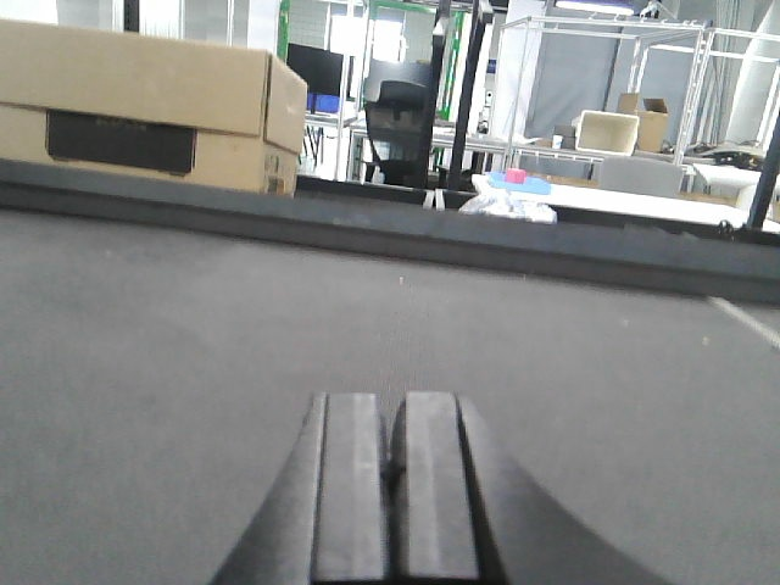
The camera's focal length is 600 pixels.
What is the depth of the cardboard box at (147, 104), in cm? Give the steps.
Physical span ≈ 21.0 cm
Endpoints: (138, 175), (156, 38)
Span in the image = √((156 - 138)² + (175 - 38)²) = 138 px
Depth = focal length × physical span / span in the image = 600 × 21.0 / 138 = 91.3 cm
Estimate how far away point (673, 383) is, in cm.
58.6
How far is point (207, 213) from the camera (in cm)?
95.9
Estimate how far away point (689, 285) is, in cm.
86.8
